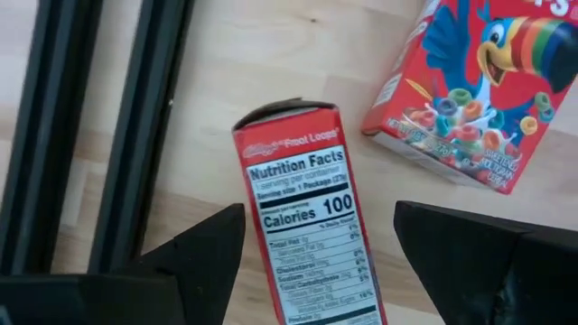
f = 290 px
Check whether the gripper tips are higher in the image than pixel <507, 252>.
Yes.

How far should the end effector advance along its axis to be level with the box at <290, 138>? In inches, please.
0.4 inches.

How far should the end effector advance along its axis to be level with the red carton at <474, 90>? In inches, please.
2.1 inches.

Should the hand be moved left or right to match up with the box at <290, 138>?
Left.

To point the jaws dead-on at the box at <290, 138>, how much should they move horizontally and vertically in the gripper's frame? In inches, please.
Left 0.4 inches; up 1.1 inches.

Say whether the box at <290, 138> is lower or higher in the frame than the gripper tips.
Higher.

